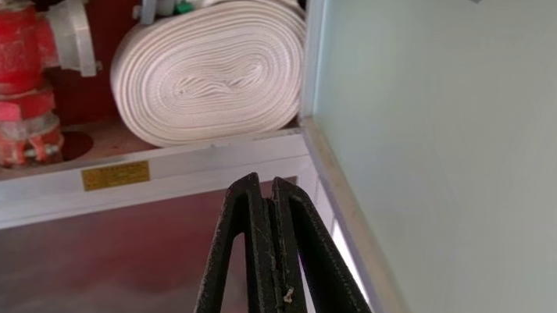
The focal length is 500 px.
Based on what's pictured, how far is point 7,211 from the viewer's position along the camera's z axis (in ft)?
2.157

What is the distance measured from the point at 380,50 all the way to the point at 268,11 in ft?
0.840

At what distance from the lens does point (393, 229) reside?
479mm

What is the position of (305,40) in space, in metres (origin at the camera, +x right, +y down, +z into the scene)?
(0.034, -0.161, 0.738)

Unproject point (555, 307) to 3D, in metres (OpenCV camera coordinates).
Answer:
(0.144, 0.079, 0.275)

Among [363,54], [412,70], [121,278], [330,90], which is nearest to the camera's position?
[412,70]

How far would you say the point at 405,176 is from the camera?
1.495 feet

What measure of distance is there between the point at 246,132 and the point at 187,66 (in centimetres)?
13.4

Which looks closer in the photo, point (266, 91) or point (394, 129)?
point (394, 129)

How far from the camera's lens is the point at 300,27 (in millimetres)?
738

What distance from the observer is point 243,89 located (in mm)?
748

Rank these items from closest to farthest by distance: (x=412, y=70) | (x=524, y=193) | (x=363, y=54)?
1. (x=524, y=193)
2. (x=412, y=70)
3. (x=363, y=54)

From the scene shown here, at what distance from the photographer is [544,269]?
28.3 centimetres

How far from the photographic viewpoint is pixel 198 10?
686 millimetres

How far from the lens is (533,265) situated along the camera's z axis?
0.291m

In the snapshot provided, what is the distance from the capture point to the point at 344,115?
62.9 centimetres

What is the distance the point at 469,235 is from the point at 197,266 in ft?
1.880

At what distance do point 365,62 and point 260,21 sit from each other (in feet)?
0.730

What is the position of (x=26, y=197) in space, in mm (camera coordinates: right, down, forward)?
(-344, 54, 659)

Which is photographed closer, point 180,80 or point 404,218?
point 404,218

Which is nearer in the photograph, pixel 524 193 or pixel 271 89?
pixel 524 193

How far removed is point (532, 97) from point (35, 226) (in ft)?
2.100

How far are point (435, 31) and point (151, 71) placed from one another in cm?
41.4
